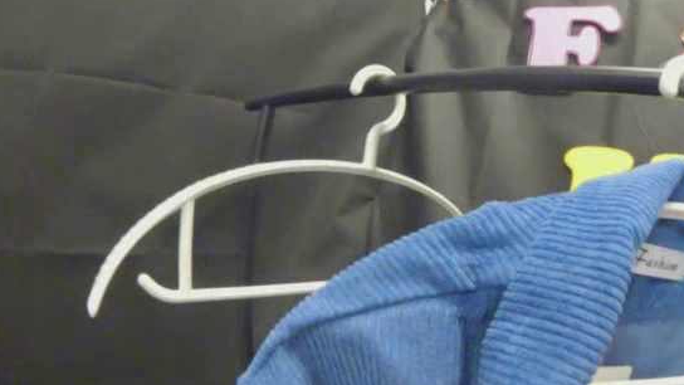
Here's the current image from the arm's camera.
the point at (557, 49) camera depth - 35 inches.
the point at (424, 42) camera depth - 46 inches.
the point at (661, 244) z distance from camera - 5 inches.
deeper object, the point at (210, 234) vs the point at (479, 30) - The point at (479, 30).
depth reading for the point at (460, 19) - 45 inches.
viewer distance to the point at (431, 47) - 45 inches.
